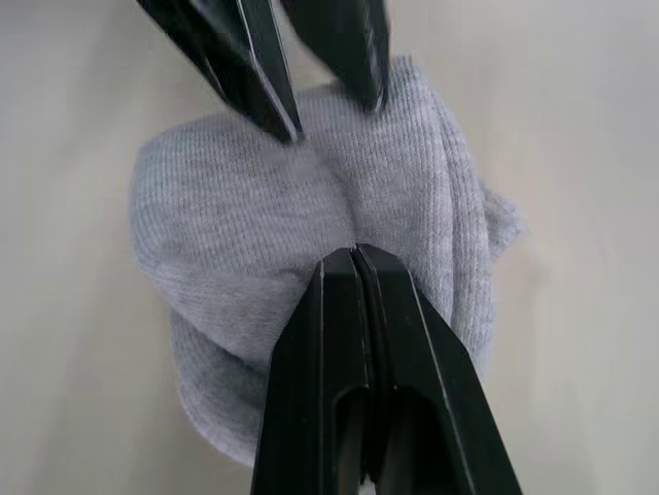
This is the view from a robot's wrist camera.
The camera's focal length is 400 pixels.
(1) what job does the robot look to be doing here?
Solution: It looks like two black grippers are handling a grey fabric item, perhaps folding or straightening it.
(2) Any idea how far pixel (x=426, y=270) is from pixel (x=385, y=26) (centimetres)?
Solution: 5.8 cm
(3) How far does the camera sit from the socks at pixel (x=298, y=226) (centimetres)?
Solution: 10.1 cm
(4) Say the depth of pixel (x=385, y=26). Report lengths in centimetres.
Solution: 9.4 cm
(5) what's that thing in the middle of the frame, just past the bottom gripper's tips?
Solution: It's a bunched-up piece of soft grey ribbed fabric, possibly a sock or a folded pair.
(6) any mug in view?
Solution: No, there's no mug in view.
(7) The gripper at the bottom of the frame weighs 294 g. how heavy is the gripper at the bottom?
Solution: The gripper at the bottom weighs 294 g.
